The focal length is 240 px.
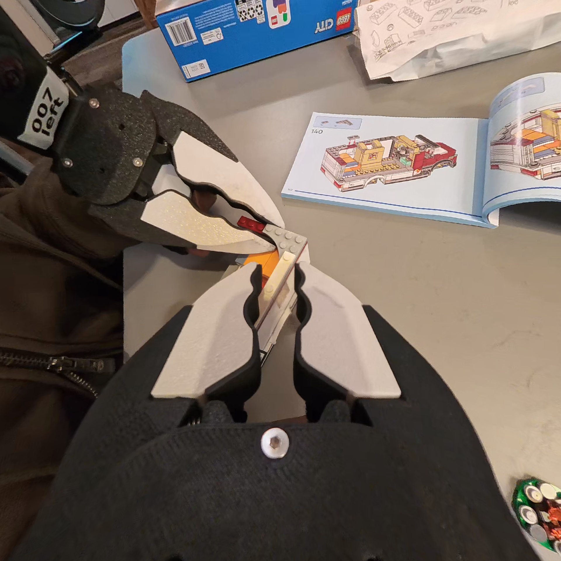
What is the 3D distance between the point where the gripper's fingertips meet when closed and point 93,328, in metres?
0.186

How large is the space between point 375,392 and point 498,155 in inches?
9.57

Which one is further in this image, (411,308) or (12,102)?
(411,308)

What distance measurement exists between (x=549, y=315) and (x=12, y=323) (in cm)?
38.0

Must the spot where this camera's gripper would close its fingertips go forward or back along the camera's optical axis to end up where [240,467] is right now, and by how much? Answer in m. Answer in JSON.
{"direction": "back", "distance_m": 0.098}

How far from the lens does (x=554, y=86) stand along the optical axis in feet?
0.630

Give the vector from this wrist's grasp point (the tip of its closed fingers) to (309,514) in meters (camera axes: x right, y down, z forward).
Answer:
(0.006, 0.049, -0.104)

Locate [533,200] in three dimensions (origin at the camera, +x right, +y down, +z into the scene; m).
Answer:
(0.181, -0.057, 0.168)

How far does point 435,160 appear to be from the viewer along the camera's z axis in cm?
23.5

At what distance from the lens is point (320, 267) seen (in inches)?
8.68

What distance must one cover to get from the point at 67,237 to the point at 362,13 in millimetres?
421

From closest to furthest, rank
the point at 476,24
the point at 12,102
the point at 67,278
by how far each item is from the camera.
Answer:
the point at 12,102 < the point at 67,278 < the point at 476,24

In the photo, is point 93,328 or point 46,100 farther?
point 93,328

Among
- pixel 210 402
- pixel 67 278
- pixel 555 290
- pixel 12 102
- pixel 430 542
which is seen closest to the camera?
pixel 430 542

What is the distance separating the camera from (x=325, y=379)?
6.7 centimetres

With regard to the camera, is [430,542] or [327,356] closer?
[430,542]

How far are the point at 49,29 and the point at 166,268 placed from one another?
3765 millimetres

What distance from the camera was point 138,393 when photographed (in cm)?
6.3

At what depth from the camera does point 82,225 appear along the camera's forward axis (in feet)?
0.760

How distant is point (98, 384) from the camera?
0.647 feet

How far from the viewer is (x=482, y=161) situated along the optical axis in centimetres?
22.3

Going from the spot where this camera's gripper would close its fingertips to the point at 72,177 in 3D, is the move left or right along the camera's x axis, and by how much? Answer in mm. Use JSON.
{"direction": "left", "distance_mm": 131}

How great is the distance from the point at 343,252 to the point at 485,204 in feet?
0.386

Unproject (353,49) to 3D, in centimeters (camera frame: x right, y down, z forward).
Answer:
(10.2, -32.2, 32.9)

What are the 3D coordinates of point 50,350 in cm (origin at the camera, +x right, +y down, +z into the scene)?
(-16.8, 5.1, 17.1)

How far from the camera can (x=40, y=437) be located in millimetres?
152

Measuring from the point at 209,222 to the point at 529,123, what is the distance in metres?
0.262
